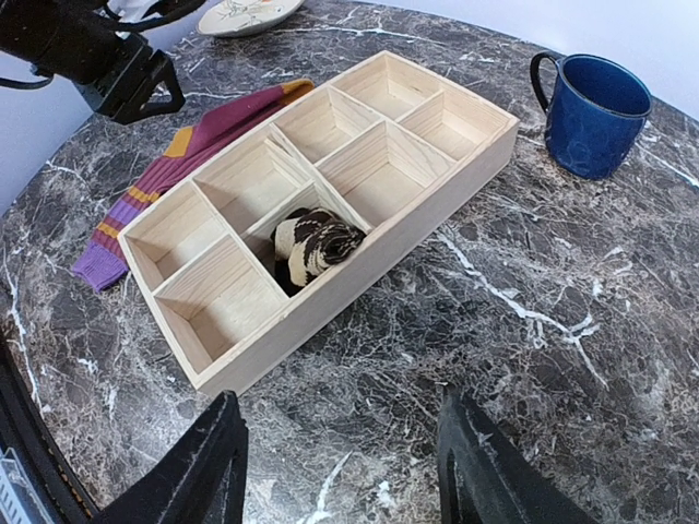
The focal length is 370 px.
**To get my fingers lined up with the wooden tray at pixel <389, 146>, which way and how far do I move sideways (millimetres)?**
right: 38 millimetres

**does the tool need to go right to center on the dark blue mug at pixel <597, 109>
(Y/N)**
Y

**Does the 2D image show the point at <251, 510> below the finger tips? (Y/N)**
Y

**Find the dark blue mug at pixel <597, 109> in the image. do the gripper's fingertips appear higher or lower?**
lower

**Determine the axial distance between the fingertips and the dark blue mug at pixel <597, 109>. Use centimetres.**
20.0 centimetres

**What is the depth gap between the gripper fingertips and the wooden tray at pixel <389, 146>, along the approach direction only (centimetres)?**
26.2 centimetres

